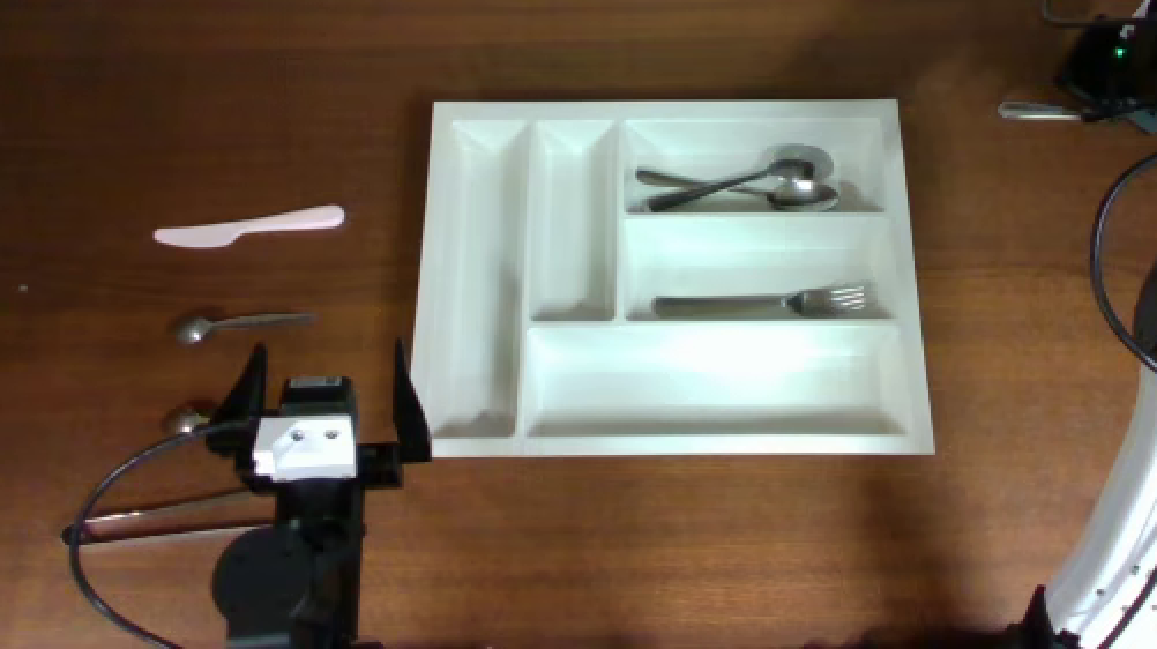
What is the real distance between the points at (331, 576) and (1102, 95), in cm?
73.5
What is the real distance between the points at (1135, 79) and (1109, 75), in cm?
4.4
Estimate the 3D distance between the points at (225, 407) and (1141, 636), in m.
0.614
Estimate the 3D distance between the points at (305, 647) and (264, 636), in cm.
3.3
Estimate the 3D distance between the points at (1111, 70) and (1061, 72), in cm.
4.6
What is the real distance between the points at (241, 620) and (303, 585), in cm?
3.7
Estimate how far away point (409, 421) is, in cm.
71.3
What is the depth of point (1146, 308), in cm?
64.2
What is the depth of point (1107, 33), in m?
0.926
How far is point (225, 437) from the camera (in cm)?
69.2
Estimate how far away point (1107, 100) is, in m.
0.928
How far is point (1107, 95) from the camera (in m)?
0.922
